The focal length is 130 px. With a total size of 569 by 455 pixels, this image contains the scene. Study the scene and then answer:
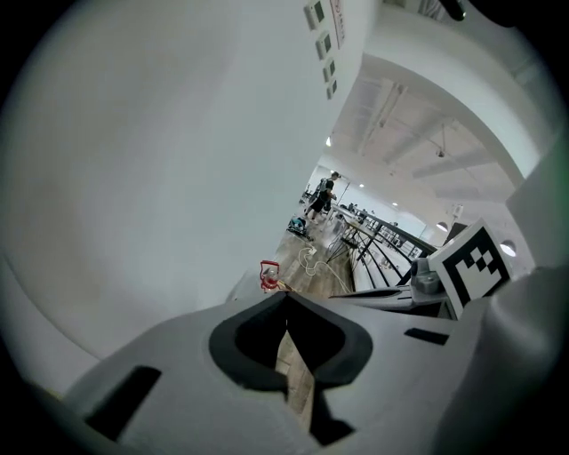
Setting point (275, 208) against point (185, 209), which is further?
point (275, 208)

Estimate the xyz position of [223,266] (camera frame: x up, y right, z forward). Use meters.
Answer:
(-0.155, -0.234, 0.493)

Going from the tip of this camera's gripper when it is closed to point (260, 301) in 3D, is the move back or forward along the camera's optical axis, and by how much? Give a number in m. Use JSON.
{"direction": "back", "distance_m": 0.023}

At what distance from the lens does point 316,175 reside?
4328mm

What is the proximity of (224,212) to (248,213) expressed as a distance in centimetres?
12.4

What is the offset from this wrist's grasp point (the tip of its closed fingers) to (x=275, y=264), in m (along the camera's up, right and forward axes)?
(-0.148, -0.050, 0.594)

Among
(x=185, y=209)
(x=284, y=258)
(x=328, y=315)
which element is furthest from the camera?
(x=284, y=258)

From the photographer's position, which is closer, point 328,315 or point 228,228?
point 328,315

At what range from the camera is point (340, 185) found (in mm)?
4244

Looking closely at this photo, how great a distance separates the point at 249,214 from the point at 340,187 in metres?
4.505

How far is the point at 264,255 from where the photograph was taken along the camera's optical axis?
3.084ft

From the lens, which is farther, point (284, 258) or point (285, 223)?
point (284, 258)

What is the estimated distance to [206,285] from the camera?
1.448ft

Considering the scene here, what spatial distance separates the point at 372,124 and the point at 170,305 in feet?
14.458

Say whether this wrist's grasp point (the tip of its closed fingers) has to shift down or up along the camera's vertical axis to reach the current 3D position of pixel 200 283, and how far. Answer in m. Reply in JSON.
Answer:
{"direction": "down", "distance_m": 0.140}

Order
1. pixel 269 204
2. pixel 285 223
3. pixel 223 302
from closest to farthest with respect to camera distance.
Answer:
pixel 269 204, pixel 223 302, pixel 285 223

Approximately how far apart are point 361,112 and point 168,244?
413.8 centimetres

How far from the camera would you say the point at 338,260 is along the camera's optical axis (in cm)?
223.4

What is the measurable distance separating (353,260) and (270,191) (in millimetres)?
2400

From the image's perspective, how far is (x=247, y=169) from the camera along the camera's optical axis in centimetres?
34.6

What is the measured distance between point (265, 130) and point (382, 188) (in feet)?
15.589

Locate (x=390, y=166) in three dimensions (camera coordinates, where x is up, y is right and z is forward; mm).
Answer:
(1852, 3299, 3256)

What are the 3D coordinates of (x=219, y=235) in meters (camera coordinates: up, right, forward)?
(-0.025, -0.192, 0.383)

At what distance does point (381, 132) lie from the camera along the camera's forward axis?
2551 millimetres

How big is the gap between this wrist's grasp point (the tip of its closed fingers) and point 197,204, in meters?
0.267

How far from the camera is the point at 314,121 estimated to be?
518 millimetres

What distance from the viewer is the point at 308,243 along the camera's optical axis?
2439mm
